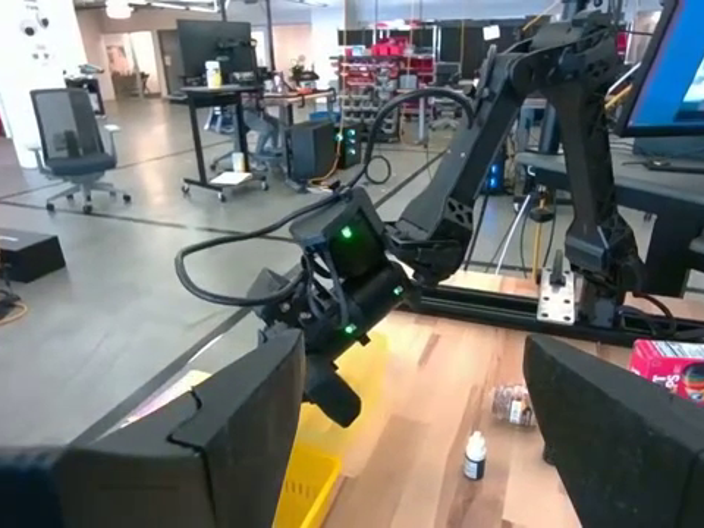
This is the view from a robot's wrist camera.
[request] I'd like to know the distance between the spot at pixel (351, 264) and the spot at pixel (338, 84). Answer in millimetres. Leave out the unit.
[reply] 5315
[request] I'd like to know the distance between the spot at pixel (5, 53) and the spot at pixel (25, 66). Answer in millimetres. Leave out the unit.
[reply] 183
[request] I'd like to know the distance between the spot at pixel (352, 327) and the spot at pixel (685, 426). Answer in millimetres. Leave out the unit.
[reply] 387
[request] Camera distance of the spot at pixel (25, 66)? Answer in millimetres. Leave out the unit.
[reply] 4918
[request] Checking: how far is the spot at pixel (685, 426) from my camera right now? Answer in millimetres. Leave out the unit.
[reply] 62
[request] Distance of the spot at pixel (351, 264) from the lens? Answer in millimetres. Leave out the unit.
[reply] 433
